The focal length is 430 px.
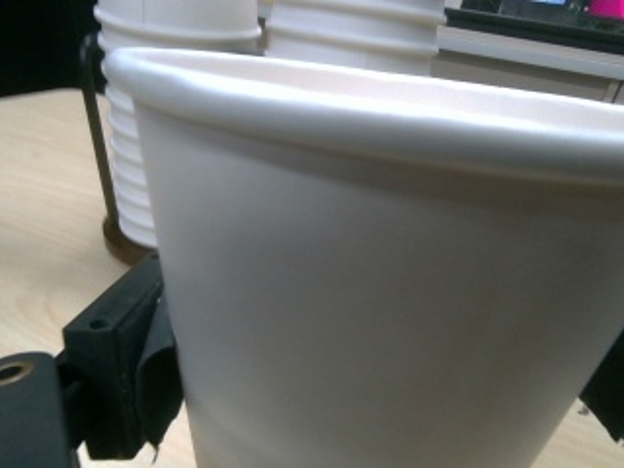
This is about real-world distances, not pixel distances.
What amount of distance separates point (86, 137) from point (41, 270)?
0.785ft

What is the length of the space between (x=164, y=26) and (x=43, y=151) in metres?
0.280

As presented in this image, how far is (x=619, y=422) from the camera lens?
70 mm

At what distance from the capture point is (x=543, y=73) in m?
1.350

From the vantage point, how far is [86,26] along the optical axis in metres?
1.314

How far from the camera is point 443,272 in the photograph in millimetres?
40

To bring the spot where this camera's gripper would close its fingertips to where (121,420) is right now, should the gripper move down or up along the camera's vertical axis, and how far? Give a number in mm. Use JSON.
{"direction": "down", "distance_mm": 21}

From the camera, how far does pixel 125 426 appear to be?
6.4cm

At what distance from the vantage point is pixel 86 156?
1.360 feet

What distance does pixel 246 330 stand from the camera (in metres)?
0.049

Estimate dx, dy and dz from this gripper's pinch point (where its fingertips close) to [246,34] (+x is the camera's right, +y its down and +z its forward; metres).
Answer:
(-0.048, -0.112, 0.112)

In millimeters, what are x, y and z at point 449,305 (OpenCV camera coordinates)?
(14, 7, 42)

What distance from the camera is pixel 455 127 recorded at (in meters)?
0.033

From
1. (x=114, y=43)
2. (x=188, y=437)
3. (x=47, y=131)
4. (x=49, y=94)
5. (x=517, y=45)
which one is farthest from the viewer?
(x=517, y=45)

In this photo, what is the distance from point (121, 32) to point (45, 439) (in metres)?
0.216

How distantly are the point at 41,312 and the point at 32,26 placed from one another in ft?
4.599

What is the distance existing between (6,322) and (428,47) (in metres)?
0.251

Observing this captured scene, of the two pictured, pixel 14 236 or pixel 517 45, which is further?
pixel 517 45

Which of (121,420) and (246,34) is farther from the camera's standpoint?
(246,34)

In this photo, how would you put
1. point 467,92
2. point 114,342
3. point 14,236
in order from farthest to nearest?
point 14,236 > point 467,92 > point 114,342

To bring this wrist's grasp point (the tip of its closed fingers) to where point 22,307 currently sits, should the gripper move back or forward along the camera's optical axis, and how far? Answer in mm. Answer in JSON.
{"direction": "forward", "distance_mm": 124}

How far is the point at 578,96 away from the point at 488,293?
1610 millimetres

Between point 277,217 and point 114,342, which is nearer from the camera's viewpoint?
point 277,217

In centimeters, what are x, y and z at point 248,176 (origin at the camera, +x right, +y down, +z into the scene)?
(-0.6, -0.5, 4.0)

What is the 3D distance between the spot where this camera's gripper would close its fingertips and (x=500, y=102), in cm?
5.0

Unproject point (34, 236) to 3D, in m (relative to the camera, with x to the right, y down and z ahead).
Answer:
(-0.187, 0.002, 0.293)

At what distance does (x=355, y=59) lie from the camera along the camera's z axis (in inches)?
7.18
